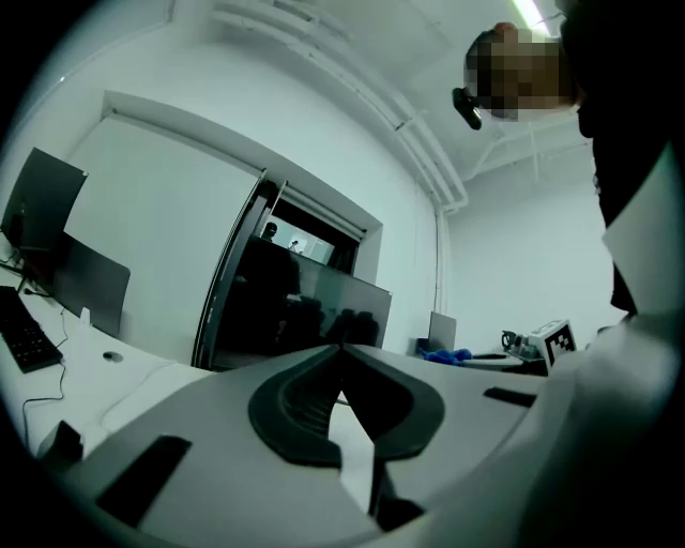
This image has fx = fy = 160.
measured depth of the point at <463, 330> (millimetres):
1540
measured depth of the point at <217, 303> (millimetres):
667
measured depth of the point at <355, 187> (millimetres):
1029
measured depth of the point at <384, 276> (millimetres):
1085
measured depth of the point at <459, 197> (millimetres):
1893
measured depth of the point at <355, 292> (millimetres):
587
